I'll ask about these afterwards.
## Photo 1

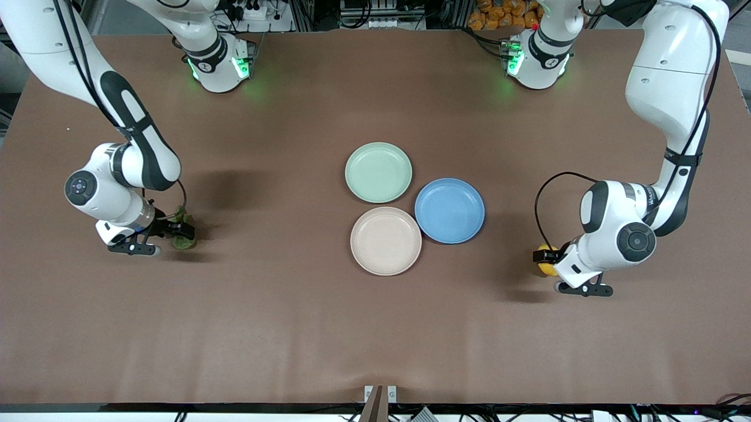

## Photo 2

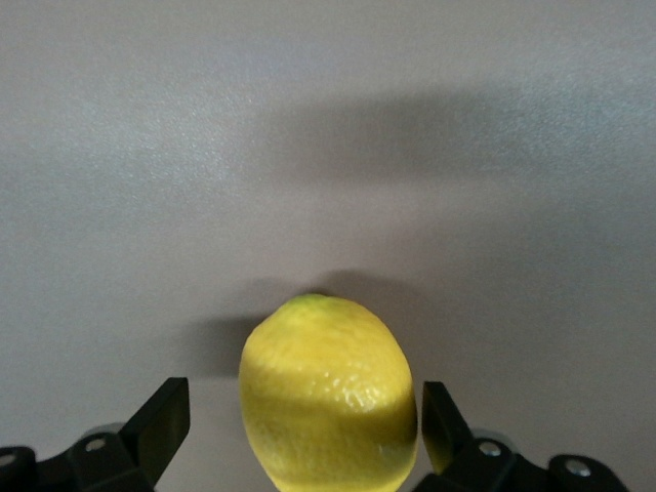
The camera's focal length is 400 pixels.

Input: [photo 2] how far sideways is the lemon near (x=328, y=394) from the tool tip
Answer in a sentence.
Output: Taken left-right from the claw, the lemon near (x=328, y=394) is located 1.0 centimeters to the right.
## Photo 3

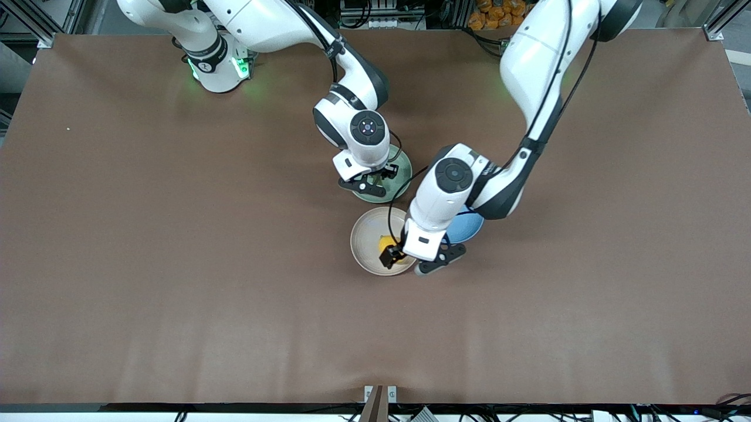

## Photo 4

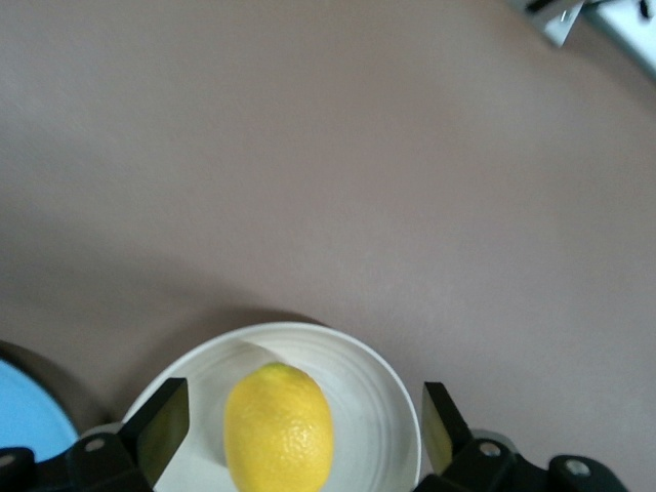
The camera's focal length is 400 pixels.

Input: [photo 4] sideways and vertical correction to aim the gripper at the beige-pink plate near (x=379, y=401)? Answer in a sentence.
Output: The in-plane displacement between the gripper axis and the beige-pink plate near (x=379, y=401) amounts to 4.3 centimeters to the right and 4.7 centimeters down.
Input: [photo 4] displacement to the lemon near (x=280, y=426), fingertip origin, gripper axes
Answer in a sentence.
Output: I can touch the lemon near (x=280, y=426) with my fingertips by moving 1.4 centimeters to the left, 2.6 centimeters down and 2.6 centimeters forward.
